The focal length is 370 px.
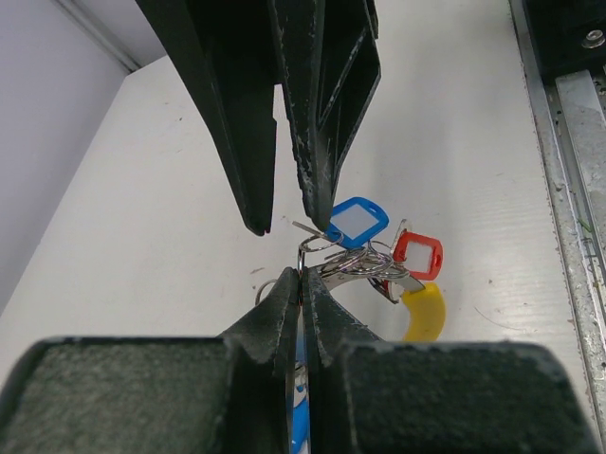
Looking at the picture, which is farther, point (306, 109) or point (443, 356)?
point (306, 109)

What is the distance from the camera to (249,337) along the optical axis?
7.9 cm

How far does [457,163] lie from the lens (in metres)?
0.293

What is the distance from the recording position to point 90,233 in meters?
0.532

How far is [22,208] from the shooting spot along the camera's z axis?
0.605 metres

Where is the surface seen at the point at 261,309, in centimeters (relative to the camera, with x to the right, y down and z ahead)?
(-1.1, 2.2, 9.9)

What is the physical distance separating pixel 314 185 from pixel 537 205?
0.631 feet

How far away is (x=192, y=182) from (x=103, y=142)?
32.2cm

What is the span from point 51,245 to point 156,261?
0.273 metres

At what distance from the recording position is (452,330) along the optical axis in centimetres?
23.5

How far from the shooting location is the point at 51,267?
539 millimetres

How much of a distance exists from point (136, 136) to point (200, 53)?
555mm

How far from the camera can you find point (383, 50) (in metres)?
0.405

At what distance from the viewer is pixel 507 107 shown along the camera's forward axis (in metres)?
0.295

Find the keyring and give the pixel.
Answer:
(352, 265)

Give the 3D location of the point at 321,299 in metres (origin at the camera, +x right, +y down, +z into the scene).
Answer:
(0.005, 0.021, 0.107)

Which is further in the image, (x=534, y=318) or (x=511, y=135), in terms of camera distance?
(x=511, y=135)

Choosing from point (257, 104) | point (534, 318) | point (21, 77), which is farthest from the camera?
point (21, 77)
